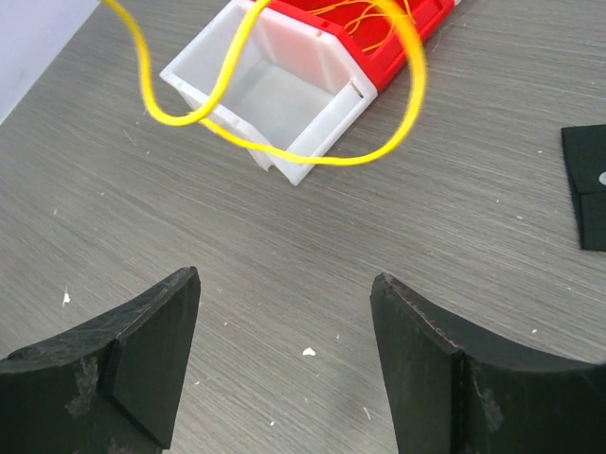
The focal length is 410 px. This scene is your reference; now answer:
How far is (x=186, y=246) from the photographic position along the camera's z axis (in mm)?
418

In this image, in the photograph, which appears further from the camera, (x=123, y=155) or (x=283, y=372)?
(x=123, y=155)

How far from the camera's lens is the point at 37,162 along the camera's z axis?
1.777 ft

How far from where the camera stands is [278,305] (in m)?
0.36

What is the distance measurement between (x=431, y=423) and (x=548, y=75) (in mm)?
396

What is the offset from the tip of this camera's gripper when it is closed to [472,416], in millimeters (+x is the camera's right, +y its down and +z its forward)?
(36, 12, -80)

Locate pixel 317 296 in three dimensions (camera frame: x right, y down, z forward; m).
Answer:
(0.013, 0.061, 0.358)

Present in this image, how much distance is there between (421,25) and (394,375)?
0.37 metres

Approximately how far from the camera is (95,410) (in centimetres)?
7.2

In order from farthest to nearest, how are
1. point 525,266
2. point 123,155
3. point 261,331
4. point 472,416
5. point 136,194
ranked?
1. point 123,155
2. point 136,194
3. point 261,331
4. point 525,266
5. point 472,416

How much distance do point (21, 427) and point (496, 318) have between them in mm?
319

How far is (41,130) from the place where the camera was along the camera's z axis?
0.57m

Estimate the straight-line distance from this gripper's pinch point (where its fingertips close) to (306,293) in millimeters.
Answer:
216

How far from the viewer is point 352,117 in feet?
1.26

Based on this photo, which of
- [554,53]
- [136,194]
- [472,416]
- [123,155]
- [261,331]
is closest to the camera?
[472,416]

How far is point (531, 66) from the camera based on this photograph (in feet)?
1.27

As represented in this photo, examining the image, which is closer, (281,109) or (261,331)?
(261,331)

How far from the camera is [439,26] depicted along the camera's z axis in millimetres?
438

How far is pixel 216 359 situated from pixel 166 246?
0.14 metres

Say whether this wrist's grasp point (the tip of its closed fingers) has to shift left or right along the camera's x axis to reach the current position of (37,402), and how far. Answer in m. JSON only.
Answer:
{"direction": "left", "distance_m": 0.030}

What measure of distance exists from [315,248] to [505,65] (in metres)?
0.25

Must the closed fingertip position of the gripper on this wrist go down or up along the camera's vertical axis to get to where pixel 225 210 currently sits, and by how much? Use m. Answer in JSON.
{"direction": "up", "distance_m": 0.037}

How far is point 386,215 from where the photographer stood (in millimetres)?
370

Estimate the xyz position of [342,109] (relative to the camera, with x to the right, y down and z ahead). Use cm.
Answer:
(3.6, -10.9, 38.2)

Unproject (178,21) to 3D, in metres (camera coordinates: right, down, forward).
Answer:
(-0.176, -0.291, 0.573)

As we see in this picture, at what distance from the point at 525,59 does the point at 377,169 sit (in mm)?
175

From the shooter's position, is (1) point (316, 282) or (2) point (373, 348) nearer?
(2) point (373, 348)
